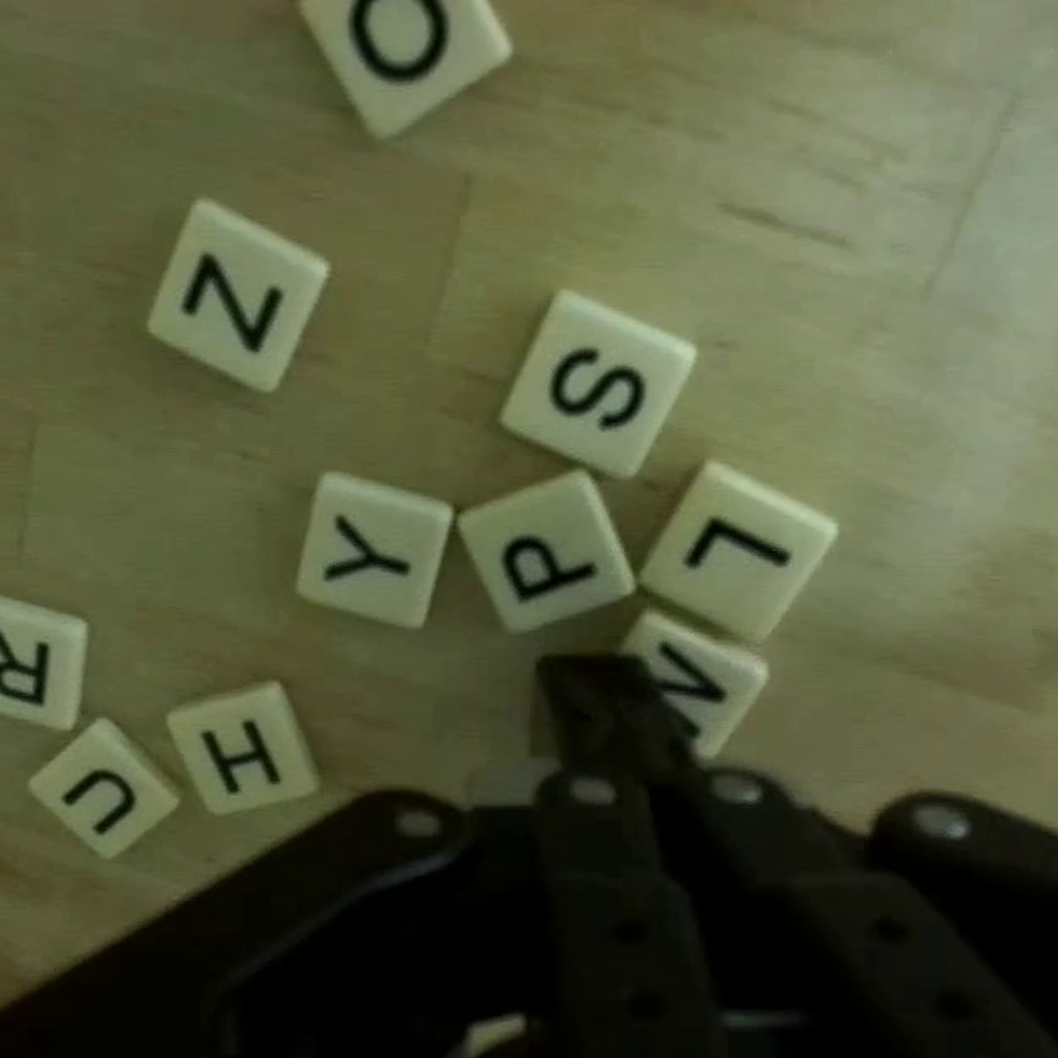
Looking at the picture, what's the actual width of the tile at (x=550, y=560)?
0.7 inches
the depth at the block at (x=602, y=374)?
(A) 3.9 inches (B) 2.5 inches (C) 6.1 inches
C
Tell me the distance from the viewpoint to the tile at (x=550, y=560).
(A) 6.5 inches (B) 3.2 inches (C) 13.4 inches
A
